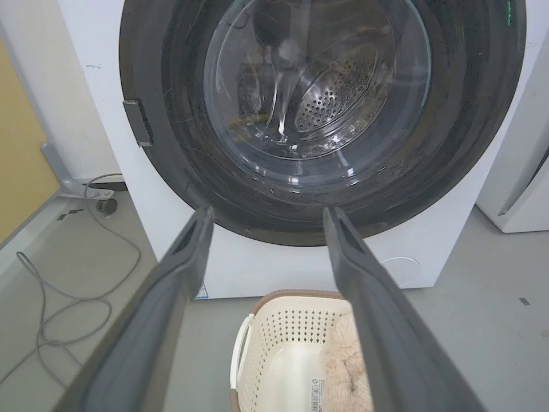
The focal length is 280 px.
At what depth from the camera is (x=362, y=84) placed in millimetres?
417

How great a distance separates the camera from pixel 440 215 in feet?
1.71

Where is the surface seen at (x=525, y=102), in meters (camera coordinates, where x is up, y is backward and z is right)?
(0.261, -0.670, 0.631)

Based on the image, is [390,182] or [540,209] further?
[540,209]

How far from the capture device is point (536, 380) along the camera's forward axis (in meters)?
0.51

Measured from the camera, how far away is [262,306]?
0.50 metres

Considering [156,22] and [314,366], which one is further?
[314,366]

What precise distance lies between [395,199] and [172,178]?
34.8 cm

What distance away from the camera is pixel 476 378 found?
52.6 cm

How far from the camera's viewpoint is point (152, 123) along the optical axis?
14.55 inches

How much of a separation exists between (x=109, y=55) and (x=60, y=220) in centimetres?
90.4

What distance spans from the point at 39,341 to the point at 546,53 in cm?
134.8

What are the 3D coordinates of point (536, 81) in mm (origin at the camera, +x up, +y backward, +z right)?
(298, -632, 628)

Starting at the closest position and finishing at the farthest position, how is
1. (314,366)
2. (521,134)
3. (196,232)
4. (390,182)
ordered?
(196,232) → (390,182) → (314,366) → (521,134)

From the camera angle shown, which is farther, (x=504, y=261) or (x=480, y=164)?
(x=504, y=261)

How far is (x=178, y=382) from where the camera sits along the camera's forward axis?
0.55m

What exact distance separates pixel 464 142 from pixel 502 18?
151 mm

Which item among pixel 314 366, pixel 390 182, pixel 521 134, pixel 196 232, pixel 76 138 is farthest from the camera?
pixel 76 138

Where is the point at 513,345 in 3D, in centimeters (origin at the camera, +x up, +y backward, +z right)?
(-29.2, -56.9, 50.0)

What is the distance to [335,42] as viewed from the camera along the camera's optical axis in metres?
0.38

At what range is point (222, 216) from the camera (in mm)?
462

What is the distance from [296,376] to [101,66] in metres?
0.61

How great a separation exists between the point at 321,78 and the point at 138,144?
0.28 m
